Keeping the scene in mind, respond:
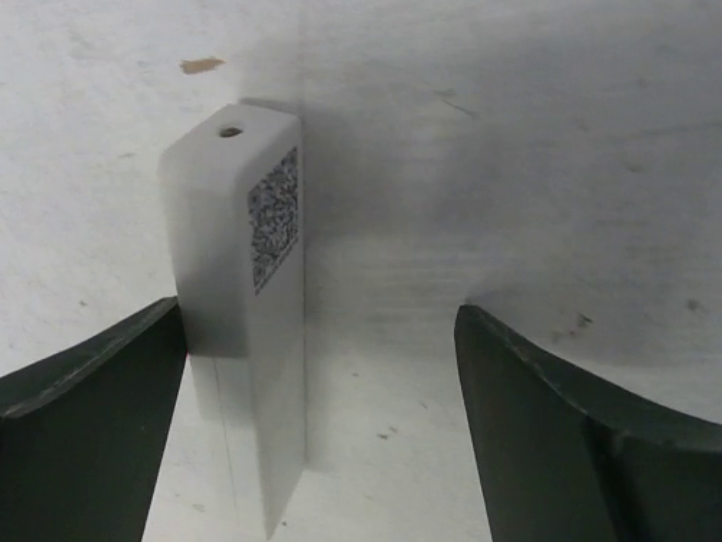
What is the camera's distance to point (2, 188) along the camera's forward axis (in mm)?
201

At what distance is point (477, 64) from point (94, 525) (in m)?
0.116

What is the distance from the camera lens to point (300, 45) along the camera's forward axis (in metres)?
0.128

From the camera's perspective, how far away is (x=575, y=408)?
3.38 inches

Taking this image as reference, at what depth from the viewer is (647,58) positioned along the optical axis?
0.106 metres

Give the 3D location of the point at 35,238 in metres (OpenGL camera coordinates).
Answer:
(-0.126, 0.012, -0.212)

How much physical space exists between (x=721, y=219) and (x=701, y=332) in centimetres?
3.0

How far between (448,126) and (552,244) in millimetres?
37

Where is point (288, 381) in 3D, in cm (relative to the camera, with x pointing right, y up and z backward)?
(-2.3, -3.4, -17.8)

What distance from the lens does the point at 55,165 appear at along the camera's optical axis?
0.183 metres

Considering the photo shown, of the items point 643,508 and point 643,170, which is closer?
point 643,508

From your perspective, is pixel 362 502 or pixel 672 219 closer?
pixel 672 219

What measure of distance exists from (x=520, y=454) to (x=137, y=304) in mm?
155

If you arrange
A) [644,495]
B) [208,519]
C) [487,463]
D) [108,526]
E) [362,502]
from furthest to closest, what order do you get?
[208,519] → [362,502] → [487,463] → [108,526] → [644,495]

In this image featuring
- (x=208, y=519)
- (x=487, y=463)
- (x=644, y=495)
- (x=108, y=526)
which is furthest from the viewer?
(x=208, y=519)

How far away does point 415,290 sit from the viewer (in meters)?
0.158

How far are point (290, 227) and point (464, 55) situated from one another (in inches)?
2.34

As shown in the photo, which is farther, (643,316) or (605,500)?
(643,316)

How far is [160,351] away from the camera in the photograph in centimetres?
12.9

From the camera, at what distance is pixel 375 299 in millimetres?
166

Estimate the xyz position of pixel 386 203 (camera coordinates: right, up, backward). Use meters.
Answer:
(0.007, 0.017, -0.145)

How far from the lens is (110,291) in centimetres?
21.4
